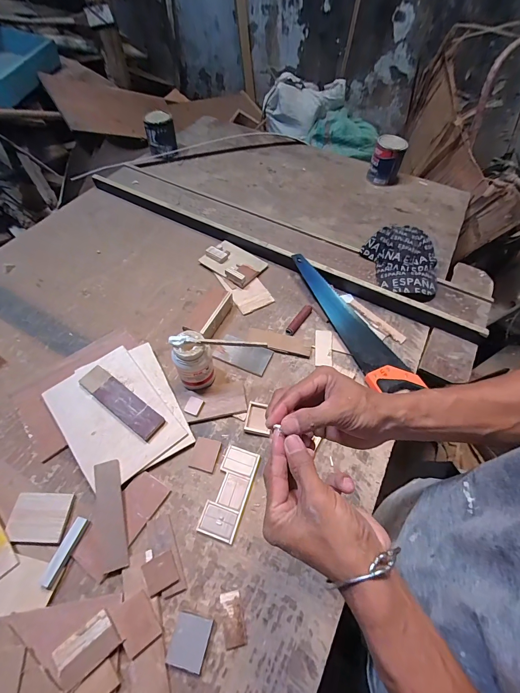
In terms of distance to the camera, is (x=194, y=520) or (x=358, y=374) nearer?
(x=194, y=520)

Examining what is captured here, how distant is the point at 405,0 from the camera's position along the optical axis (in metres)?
1.532

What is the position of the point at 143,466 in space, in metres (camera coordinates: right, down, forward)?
(-0.223, 0.230, 0.602)

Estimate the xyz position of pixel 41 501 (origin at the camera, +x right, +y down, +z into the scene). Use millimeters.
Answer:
(-397, 283, 572)

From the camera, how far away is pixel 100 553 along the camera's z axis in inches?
20.76

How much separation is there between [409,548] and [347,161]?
1.421 meters

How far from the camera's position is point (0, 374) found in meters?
0.731

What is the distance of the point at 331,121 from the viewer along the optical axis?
140.4 cm

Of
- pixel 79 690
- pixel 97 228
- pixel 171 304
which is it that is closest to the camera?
pixel 79 690

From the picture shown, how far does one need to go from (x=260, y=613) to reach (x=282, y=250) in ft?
2.678

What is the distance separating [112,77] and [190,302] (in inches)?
87.24

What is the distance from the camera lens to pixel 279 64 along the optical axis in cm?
216.0

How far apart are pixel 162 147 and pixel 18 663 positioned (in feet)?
4.955

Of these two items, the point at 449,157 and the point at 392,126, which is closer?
the point at 449,157

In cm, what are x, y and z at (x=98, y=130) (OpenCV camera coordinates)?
(-80.7, -108.5, 157.5)

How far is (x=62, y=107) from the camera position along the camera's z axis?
1484 mm

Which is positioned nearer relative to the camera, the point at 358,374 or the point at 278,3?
the point at 358,374

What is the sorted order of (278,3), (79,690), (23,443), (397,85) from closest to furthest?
(79,690) → (23,443) → (397,85) → (278,3)

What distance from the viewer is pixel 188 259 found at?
3.118 ft

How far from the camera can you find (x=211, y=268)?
3.019 feet

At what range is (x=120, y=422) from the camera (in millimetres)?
631

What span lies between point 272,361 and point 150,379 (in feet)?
0.912

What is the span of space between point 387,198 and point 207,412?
1.036 metres
